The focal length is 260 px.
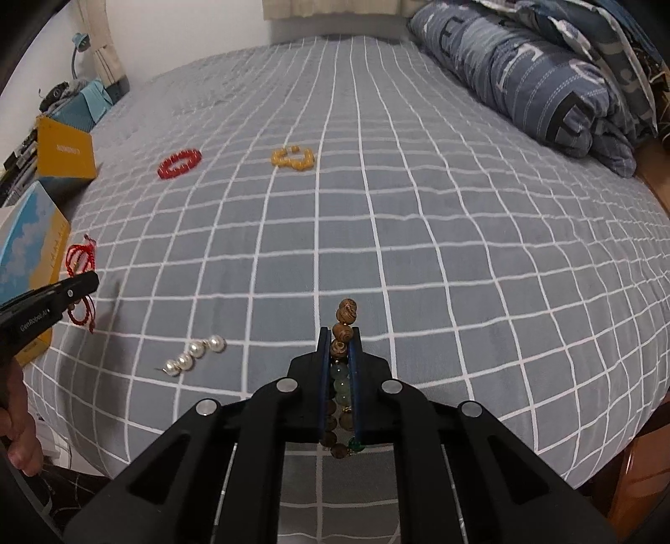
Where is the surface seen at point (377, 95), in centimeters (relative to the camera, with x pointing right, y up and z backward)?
(7.6, 37.4, -44.9)

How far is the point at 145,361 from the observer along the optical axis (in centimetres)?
14.9

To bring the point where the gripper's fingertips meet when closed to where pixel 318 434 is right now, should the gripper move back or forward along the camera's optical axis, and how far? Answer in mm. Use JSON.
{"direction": "back", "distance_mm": 70}

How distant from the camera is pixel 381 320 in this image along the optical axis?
17.4 cm

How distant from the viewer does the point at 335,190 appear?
249 mm

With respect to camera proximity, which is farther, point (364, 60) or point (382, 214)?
point (364, 60)

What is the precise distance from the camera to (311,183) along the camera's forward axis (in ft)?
0.840

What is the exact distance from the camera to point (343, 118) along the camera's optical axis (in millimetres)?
363

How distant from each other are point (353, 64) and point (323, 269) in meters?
0.782

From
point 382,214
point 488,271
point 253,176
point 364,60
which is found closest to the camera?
point 488,271

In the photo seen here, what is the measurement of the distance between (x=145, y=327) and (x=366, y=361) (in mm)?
191

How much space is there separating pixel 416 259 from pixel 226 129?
395 mm

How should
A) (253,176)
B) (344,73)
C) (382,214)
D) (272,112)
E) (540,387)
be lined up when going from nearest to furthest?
(540,387) → (382,214) → (253,176) → (272,112) → (344,73)

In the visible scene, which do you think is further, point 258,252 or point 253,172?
point 253,172

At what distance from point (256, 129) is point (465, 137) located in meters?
0.324

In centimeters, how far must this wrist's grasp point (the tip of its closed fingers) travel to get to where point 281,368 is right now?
5.5

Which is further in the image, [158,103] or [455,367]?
[158,103]

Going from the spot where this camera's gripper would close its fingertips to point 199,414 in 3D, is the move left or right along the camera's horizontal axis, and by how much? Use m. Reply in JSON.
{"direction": "left", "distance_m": 0.041}

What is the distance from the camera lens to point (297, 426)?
2.38 inches

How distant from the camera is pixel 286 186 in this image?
0.255 meters

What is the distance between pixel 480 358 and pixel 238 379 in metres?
0.165

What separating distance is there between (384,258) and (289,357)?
4.10 inches

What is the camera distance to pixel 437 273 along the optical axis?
0.638ft

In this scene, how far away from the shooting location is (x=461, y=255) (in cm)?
20.2

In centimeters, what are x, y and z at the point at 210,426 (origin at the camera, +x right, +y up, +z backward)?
(-3.5, -4.1, -5.3)

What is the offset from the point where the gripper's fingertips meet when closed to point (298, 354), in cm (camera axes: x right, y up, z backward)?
(-2.9, -1.8, -3.2)

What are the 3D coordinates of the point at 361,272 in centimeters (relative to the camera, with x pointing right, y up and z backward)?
(1.5, 0.0, -19.6)
